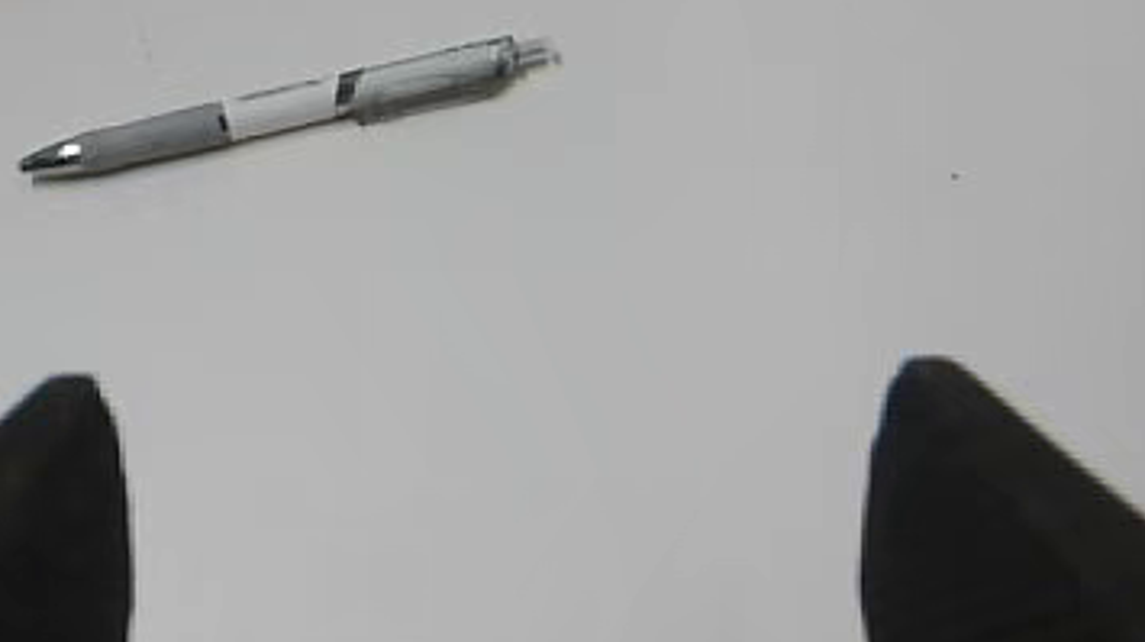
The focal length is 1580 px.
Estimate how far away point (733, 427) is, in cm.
37.2
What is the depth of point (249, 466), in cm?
36.8
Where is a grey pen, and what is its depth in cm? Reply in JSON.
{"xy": [472, 72], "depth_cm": 43.1}
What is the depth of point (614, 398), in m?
0.38
